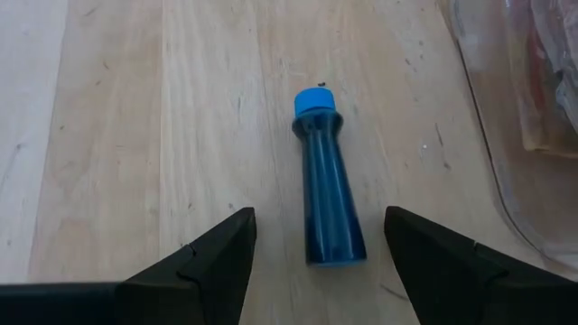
<question>Measure how far the blue tube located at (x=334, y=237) is from the gripper's fingertips. Answer in a sentence.</question>
<answer>I'd put it at 0.7 inches.</answer>
<question>how far left right up down to get on the light blue cap
Answer in a sentence.</question>
<answer>That's 0.0 inches left and 1.6 inches up.</answer>
